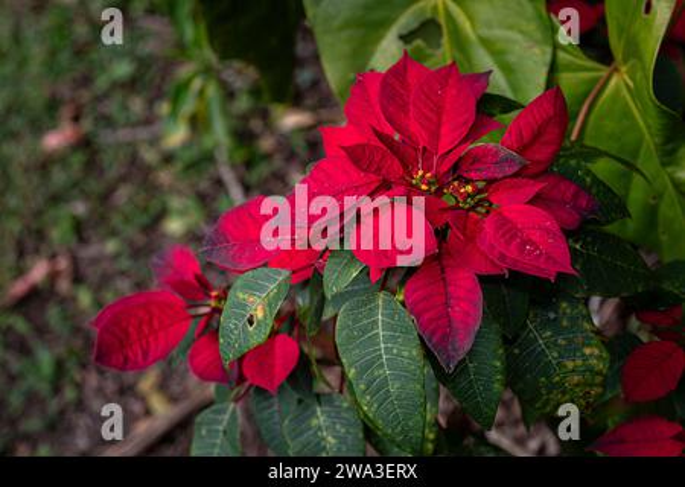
### The small green leaflet at pixel (251, 311) or the plant stem at pixel (591, 102): which one is farther away from the camera?
the plant stem

### Estimate the distance that separates the flower cluster at pixel (449, 187) and the red poinsettia flower at pixel (172, 321).
22.0 centimetres

### how far away is the point at (661, 239) from the camera in this shot
93.8 centimetres

### please estimate depth for the red petal-like bract at pixel (445, 306)
68.5 centimetres

### Which one is closer to the lens, the red poinsettia flower at pixel (172, 321) or the point at (353, 28), in this image?
the red poinsettia flower at pixel (172, 321)

### What's the depth to the green leaf at pixel (384, 367)?
69.1 centimetres

### which is nearer, the point at (452, 14) or the flower cluster at pixel (449, 187)
the flower cluster at pixel (449, 187)

### The point at (321, 8) is how far from the camera?
96.4 centimetres

